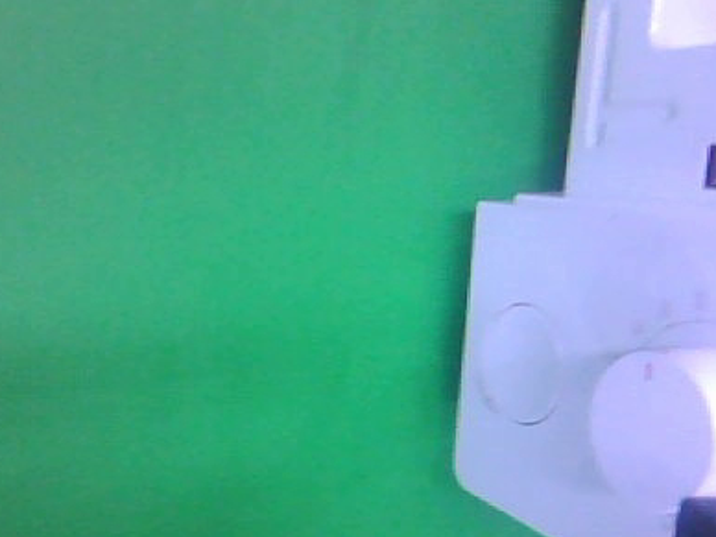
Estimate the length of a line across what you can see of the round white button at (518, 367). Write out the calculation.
True size ≈ 3.2 cm
Opposite edges: (507, 311), (530, 425)
Apparent size = sqrt((530 - 507)^2 + (425 - 311)^2) = 116 px
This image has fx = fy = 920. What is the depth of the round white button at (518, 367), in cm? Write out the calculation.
Distance from the camera = focal length * true size / apparent size = 920 * 3.2 / 116 = 25.4 cm
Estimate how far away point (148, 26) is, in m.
0.228
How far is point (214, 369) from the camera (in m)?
0.260
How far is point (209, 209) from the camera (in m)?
0.248
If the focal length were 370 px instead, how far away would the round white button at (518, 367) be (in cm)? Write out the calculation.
Distance from the camera = focal length * true size / apparent size = 370 * 3.2 / 116 = 10.2 cm
